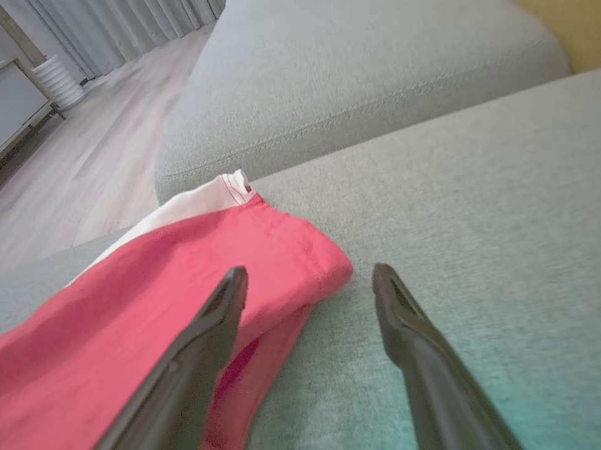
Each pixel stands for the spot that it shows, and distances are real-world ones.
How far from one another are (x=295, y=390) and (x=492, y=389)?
0.07 meters

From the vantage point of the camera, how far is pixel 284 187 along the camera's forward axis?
0.24 metres

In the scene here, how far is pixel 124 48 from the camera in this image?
10.029ft

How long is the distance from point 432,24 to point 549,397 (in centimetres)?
43.4

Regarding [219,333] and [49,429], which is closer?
[219,333]

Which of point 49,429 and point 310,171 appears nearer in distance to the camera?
point 49,429

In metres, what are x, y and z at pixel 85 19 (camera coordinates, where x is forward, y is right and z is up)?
(2.871, -1.947, 1.864)

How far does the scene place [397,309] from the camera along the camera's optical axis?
85 mm

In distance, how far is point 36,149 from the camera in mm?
2172

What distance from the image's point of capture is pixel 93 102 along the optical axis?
96.94 inches

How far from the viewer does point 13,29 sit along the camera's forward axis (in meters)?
2.32

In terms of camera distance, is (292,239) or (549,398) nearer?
(549,398)

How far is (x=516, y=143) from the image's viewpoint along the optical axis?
0.607 feet

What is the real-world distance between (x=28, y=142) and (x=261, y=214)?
312.9 centimetres

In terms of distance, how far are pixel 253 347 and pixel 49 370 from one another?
12.1cm

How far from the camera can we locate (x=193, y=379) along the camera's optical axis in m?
0.07

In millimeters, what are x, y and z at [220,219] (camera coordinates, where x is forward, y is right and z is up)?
(209, -54, 4)

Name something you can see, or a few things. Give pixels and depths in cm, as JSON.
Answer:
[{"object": "shorts", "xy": [166, 300], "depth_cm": 16.5}, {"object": "red cloth", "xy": [305, 262], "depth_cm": 13.6}]
